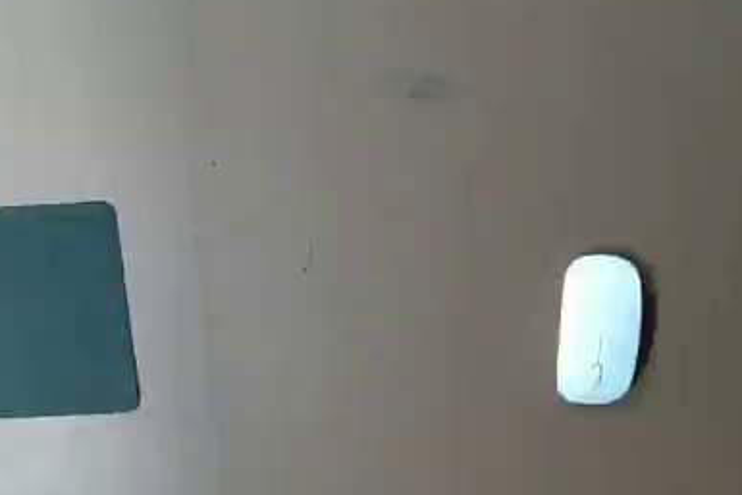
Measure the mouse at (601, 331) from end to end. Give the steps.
Real size ≈ 11.1 cm
Edge pixels: (597, 402), (606, 253)
Size in the image = √((606 - 597)² + (402 - 253)²) = 149 px
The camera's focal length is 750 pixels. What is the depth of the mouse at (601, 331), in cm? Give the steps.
Distance = focal length · real size / size in the image = 750 · 11.1 / 149 = 55.9 cm
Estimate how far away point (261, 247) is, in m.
0.558
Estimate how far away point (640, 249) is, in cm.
55.0
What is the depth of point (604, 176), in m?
0.542
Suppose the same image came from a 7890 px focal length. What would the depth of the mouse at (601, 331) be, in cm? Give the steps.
Distance = focal length · real size / size in the image = 7890 · 11.1 / 149 = 587.8 cm
